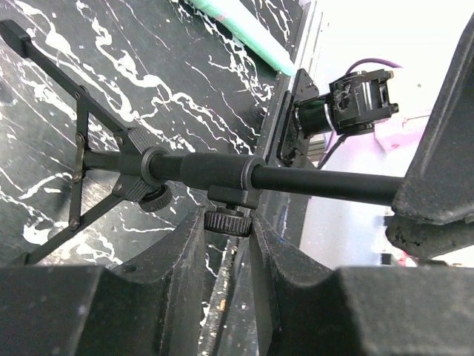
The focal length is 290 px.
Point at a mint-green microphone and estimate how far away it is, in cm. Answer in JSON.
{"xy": [229, 12], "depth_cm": 36.1}
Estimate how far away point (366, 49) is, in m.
0.679
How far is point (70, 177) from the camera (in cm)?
23.8
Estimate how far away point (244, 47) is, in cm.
42.5
